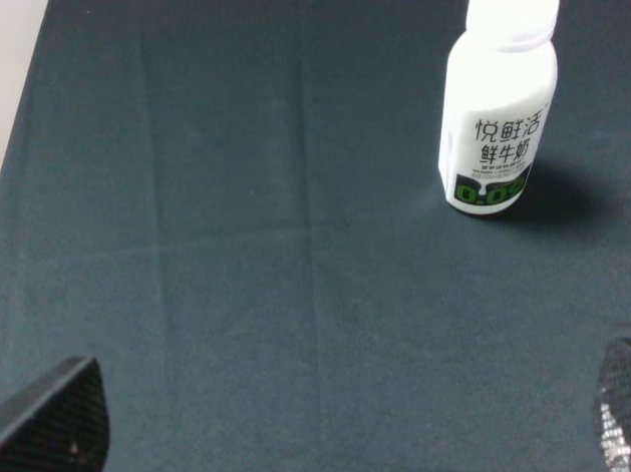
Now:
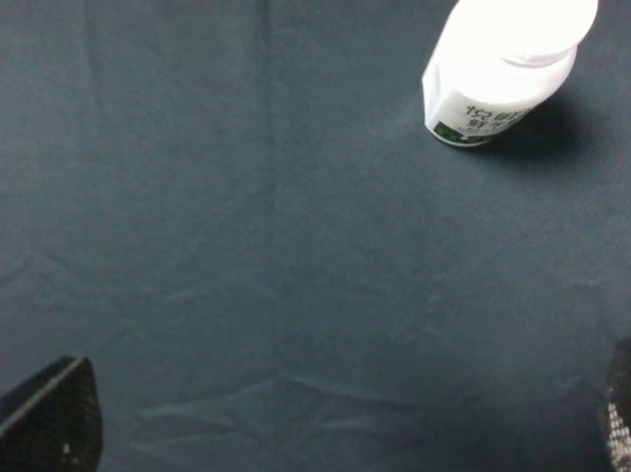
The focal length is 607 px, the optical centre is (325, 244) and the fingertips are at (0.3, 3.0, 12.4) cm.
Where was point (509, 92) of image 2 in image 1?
[507, 94]
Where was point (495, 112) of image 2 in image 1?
[499, 122]
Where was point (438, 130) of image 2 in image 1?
[458, 192]
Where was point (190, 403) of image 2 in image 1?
out of view
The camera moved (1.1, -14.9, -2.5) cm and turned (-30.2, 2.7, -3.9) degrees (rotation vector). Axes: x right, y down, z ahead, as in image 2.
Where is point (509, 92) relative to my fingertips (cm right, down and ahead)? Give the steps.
Same point in image 1: (507, 94)
Lens distortion: small
Corrected for the turn = (507, 94) rotated by (30.2, -2.7, 3.9) degrees = (558, -317)
Parallax in y = -317 - 92 = -409 px
Pixels from centre = -317 - 244 = -561 px
Depth = (focal length * move down - pixels from centre * move ahead) / parallax = (607 * (-14.9) - (-561) * (-2.5)) / (-409) = (-9044.3 - 1402.5) / (-409) = -10446.8 / (-409) = 25.5 cm
Right of the camera = (x - centre x) * depth / focal length = (509 - 325) * 25.5 / 607 = 7.7 cm
Down from the camera = (y - centre y) * depth / focal length = (92 - 244) * 25.5 / 607 = -6.4 cm
From the fingertips = (right, down, depth) - fingertips = (7.7, -6.4, 25.5) - (0.3, 3.0, 12.4) = (7.4, -9.4, 13.1) cm
Between the fingers? no
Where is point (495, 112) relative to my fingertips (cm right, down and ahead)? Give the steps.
Same point in image 1: (499, 122)
Lens distortion: small
Corrected for the turn = (499, 122) rotated by (30.2, -2.7, 3.9) degrees = (538, -271)
Parallax in y = -271 - 112 = -383 px
Pixels from centre = -271 - 244 = -515 px
Depth = (focal length * move down - pixels from centre * move ahead) / parallax = (607 * (-14.9) - (-515) * (-2.5)) / (-383) = (-9044.3 - 1287.5) / (-383) = -10331.8 / (-383) = 27.0 cm
Right of the camera = (x - centre x) * depth / focal length = (495 - 325) * 27.0 / 607 = 7.6 cm
Down from the camera = (y - centre y) * depth / focal length = (112 - 244) * 27.0 / 607 = -5.9 cm
From the fingertips = (right, down, depth) - fingertips = (7.6, -5.9, 27.0) - (0.3, 3.0, 12.4) = (7.3, -8.9, 14.6) cm
Between the fingers? no
